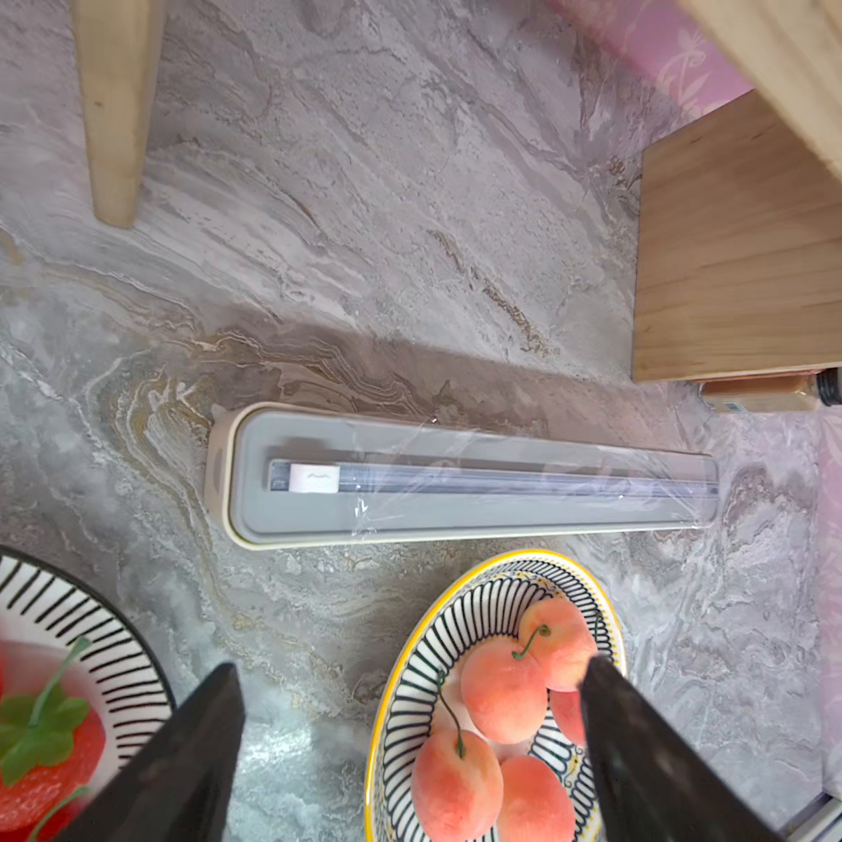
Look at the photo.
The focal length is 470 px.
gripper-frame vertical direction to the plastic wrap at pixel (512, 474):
down
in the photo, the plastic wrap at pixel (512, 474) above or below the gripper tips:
above
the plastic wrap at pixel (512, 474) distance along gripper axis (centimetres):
14.2
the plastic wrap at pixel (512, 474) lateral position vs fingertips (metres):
0.051 to the right
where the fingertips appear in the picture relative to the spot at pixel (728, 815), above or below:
above
